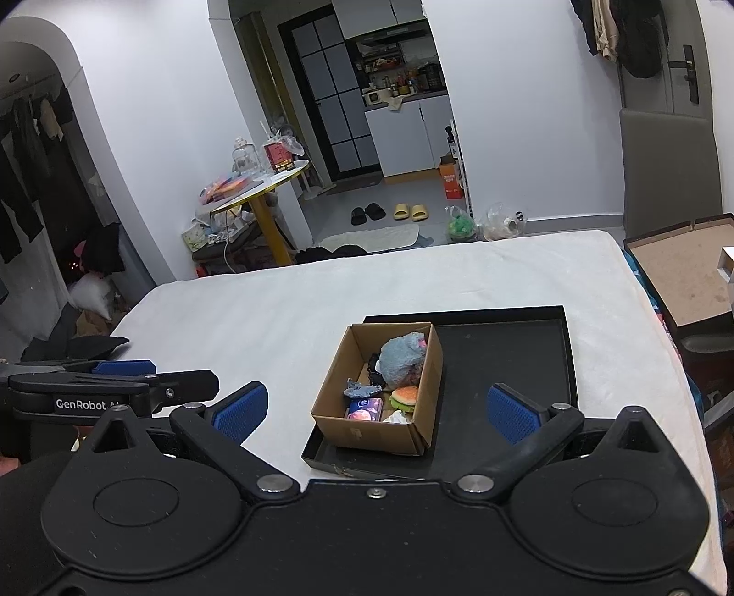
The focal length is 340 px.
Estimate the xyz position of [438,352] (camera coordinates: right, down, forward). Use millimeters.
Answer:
(96, 75, 496)

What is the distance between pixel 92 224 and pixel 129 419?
2.834 metres

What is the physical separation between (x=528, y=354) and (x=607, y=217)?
55.06 inches

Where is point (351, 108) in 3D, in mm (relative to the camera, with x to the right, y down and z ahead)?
(-199, -1764, 2783)

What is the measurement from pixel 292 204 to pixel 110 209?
144.0cm

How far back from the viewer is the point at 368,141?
295.5 cm

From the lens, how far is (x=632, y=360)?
411 mm

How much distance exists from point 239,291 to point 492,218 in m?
1.139

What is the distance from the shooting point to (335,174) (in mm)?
3234

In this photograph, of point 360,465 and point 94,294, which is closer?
point 360,465

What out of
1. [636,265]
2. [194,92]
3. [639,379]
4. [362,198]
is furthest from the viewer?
[362,198]

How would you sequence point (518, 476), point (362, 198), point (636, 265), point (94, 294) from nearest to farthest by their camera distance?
1. point (518, 476)
2. point (636, 265)
3. point (94, 294)
4. point (362, 198)

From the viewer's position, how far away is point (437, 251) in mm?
857

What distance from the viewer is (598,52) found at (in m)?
0.791

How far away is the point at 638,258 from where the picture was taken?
0.571 meters

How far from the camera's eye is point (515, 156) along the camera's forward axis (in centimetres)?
138.2

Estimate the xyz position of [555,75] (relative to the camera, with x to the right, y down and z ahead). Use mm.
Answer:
(784, -973, 1081)

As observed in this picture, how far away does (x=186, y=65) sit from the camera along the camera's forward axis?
1.293 metres

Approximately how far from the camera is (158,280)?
1.631 meters

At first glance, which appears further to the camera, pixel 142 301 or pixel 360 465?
pixel 142 301

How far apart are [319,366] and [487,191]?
1.280 meters

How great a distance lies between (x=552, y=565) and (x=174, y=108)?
2.022 m

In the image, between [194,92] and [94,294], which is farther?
[94,294]
